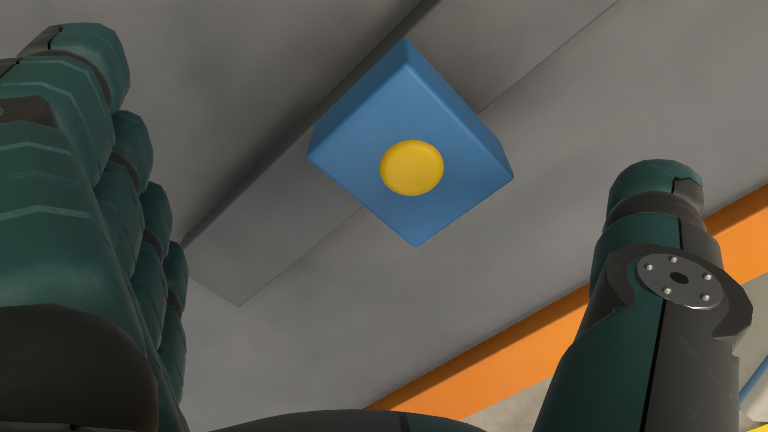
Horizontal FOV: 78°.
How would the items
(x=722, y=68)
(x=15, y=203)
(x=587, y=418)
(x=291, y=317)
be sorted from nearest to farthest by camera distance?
1. (x=15, y=203)
2. (x=587, y=418)
3. (x=722, y=68)
4. (x=291, y=317)

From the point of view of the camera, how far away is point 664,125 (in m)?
0.245

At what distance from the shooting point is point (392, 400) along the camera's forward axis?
0.378 m

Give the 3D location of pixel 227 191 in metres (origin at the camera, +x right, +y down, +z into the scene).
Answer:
(-0.090, -0.014, 0.271)

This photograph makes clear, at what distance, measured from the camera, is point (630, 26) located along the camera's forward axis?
0.710 ft

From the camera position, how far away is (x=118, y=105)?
0.139 m

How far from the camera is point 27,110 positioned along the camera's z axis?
89 mm

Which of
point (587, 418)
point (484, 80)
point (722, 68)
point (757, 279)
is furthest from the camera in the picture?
point (757, 279)

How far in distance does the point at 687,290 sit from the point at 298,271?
0.236 m

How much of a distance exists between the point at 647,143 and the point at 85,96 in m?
0.252

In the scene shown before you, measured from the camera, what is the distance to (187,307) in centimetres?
32.8

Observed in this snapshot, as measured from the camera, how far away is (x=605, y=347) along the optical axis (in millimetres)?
98

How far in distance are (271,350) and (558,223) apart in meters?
0.223

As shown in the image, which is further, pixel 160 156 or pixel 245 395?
pixel 245 395

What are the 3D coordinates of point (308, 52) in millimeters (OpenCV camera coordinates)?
(-36, -77, 225)

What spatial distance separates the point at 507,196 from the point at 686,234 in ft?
0.476

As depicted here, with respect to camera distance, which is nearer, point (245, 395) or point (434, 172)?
point (434, 172)

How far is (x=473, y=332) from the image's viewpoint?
1.117 feet

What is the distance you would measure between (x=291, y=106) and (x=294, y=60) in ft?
0.078

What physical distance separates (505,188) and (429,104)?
12.5 centimetres

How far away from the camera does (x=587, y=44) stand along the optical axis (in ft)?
0.726

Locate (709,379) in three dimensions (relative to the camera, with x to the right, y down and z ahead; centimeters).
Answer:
(6.2, 3.1, 9.0)
